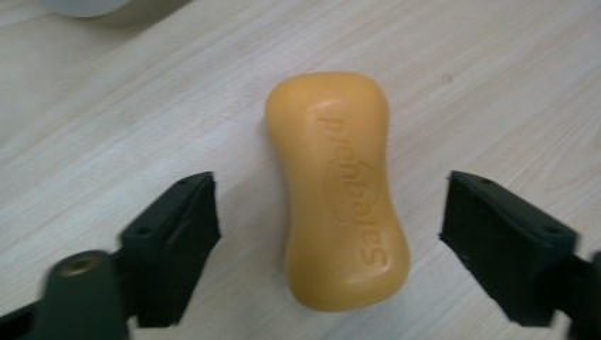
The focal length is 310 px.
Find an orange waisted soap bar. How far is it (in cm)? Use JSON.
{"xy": [326, 109], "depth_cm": 11.1}
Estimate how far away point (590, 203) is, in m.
0.172
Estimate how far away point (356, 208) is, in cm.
11.0
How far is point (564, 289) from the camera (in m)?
0.062
